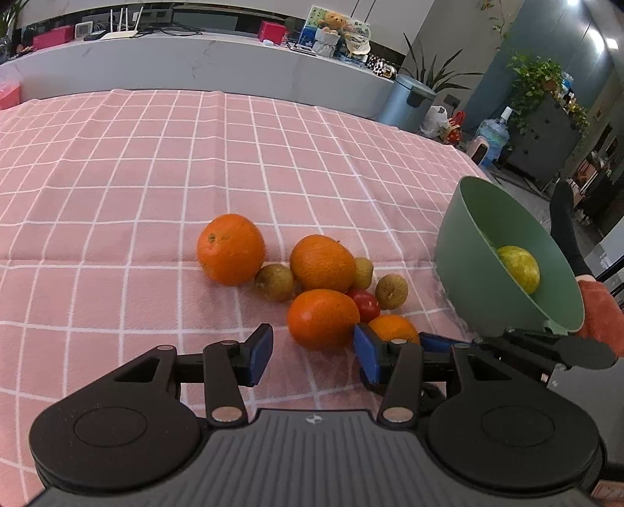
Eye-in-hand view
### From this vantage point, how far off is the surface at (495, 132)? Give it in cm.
The camera is 181 centimeters from the surface at (495, 132).

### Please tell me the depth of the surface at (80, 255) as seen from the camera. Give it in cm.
It's roughly 16 centimeters from the lens.

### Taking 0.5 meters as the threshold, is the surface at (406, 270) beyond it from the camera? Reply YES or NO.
NO

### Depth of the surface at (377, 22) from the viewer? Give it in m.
It's about 1.34 meters away.

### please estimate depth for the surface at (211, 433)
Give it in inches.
2 inches.

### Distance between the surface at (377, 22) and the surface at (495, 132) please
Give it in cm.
125 centimeters or so.

